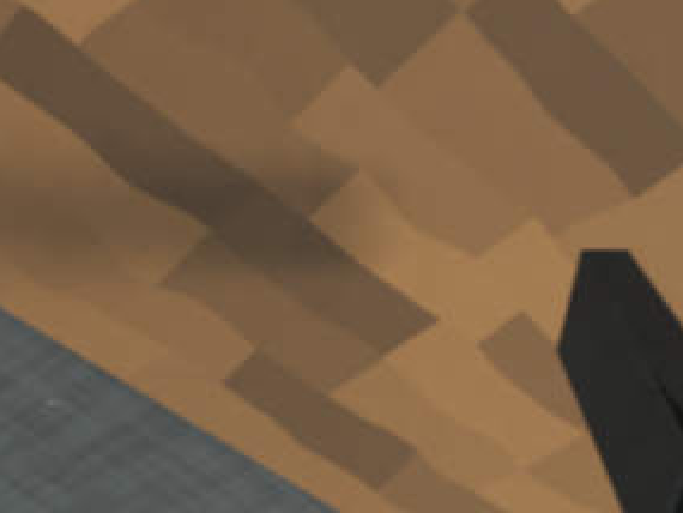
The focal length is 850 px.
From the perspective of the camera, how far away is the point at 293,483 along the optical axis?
185 millimetres

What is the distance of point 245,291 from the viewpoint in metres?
0.150

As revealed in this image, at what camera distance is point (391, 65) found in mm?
124

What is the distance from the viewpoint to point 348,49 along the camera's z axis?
122mm

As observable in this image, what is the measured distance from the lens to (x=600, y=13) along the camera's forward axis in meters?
0.122

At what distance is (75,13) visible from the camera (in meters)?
0.115
